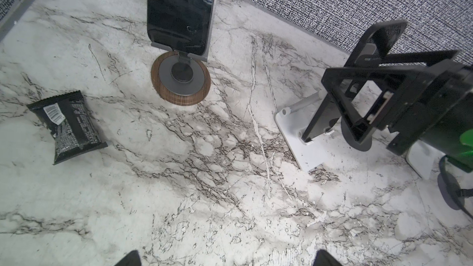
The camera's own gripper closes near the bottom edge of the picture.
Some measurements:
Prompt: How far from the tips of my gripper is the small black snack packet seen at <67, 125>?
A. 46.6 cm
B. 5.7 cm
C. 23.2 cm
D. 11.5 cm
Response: C

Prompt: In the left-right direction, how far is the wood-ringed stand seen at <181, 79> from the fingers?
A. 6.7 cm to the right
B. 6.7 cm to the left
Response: B

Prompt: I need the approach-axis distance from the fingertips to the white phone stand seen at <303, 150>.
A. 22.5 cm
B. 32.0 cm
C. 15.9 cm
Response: A

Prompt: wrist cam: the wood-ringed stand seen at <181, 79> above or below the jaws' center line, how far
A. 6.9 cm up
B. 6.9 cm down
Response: A

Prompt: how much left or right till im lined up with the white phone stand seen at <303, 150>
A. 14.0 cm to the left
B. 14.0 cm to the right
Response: B

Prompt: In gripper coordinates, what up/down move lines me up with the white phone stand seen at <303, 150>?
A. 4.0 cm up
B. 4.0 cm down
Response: B

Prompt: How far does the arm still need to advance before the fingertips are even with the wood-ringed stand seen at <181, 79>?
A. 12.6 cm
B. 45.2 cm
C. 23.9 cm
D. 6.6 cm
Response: C

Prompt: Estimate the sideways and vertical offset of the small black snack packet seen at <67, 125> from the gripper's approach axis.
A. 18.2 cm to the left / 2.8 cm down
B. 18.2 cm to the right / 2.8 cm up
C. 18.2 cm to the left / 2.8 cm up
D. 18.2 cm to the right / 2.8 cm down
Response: C

